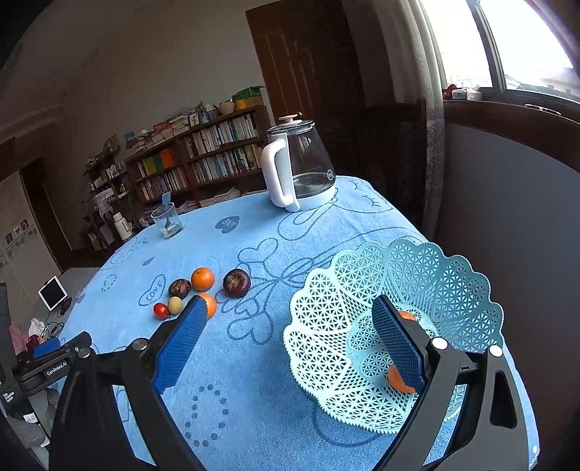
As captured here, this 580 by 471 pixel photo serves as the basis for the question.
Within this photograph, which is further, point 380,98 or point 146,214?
point 146,214

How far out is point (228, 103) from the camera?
5.007 feet

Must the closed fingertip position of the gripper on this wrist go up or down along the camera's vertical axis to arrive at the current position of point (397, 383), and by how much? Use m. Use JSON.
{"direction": "down", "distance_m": 0.089}

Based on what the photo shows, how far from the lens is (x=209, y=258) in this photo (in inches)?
16.20

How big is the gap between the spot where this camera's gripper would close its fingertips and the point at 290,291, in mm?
176

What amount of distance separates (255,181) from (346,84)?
1.164 meters

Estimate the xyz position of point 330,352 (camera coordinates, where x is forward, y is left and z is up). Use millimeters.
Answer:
(202, -44, -117)

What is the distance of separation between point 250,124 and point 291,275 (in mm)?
1656

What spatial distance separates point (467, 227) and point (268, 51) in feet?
6.300

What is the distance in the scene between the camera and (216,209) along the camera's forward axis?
0.614 meters

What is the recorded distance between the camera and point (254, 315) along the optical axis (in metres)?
0.279

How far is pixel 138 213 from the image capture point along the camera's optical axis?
2.130m

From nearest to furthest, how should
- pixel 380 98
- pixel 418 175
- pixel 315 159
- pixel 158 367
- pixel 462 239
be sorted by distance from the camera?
1. pixel 158 367
2. pixel 315 159
3. pixel 462 239
4. pixel 418 175
5. pixel 380 98

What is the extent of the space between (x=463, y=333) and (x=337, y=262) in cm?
17.0

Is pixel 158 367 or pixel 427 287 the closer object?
pixel 158 367

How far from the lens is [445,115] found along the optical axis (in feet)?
2.348

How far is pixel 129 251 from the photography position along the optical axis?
525mm

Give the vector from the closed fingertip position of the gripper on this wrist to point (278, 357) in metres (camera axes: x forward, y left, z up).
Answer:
(0.090, 0.011, -0.096)

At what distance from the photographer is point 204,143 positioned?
1.769 meters

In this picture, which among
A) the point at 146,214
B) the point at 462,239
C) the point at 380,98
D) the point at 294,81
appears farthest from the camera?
the point at 146,214

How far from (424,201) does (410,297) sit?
0.952 meters

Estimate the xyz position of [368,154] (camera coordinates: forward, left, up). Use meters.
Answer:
(1.447, -0.585, 0.593)

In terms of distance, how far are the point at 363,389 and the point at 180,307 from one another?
279 millimetres

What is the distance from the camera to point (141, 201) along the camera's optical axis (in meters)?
2.133

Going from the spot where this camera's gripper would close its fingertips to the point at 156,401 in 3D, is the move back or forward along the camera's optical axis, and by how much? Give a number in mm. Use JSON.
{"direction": "back", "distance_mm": 85}

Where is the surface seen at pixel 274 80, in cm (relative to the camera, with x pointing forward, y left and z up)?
(154.5, 11.1, 132.0)

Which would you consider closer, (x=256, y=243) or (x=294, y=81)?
(x=256, y=243)
